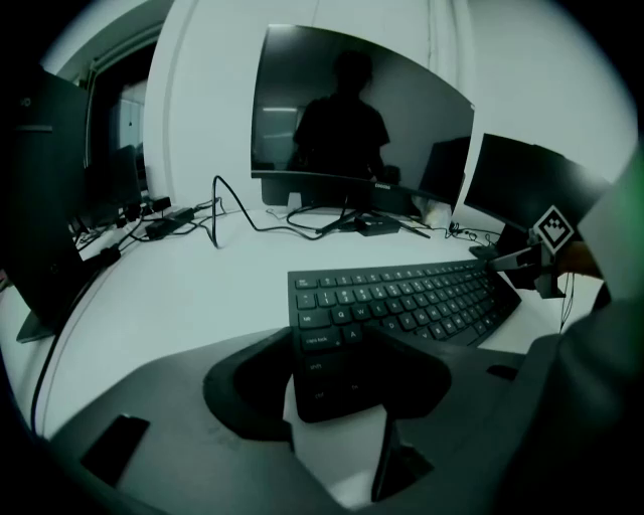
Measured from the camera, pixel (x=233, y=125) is 35 cm away.
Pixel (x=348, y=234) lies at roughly 33 cm from the camera.
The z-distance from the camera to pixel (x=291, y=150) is 28 cm.
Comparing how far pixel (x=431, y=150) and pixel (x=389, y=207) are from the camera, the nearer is pixel (x=431, y=150).
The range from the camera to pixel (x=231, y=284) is 17 cm.
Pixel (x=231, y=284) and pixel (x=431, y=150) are 54 cm apart.
